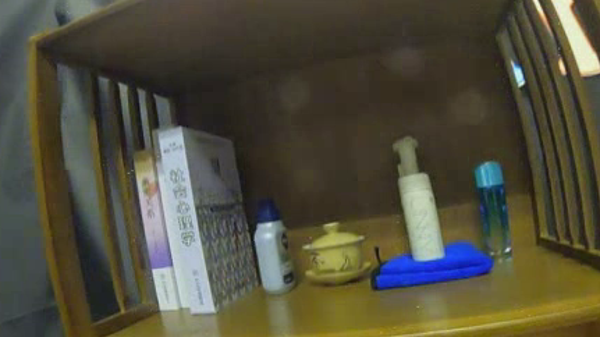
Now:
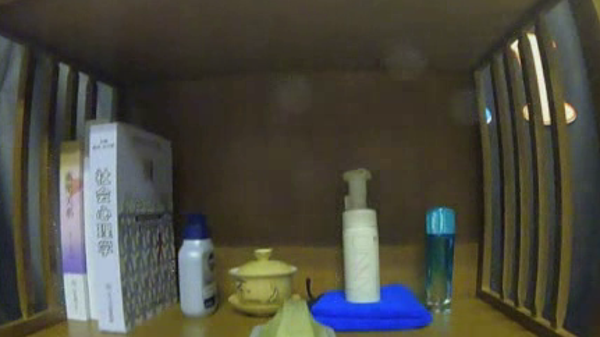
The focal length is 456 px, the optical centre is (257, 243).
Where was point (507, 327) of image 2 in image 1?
[565, 264]
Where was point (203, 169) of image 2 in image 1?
[267, 161]
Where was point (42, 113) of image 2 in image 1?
[112, 129]
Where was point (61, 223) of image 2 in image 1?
[145, 224]
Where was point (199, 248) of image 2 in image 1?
[272, 230]
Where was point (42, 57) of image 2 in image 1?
[102, 80]
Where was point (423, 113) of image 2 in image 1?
[458, 82]
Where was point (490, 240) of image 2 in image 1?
[539, 187]
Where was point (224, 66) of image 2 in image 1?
[267, 64]
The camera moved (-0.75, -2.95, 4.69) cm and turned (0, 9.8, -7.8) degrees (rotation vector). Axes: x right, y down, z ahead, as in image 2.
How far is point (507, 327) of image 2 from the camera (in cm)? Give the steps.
Match in image 1: (565, 264)
Lens distortion: too large to triangulate
Depth by eye ~ 42.2 cm
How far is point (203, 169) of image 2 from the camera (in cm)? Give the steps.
Match in image 1: (267, 161)
Lens distortion: too large to triangulate
Depth by eye ~ 64.3 cm
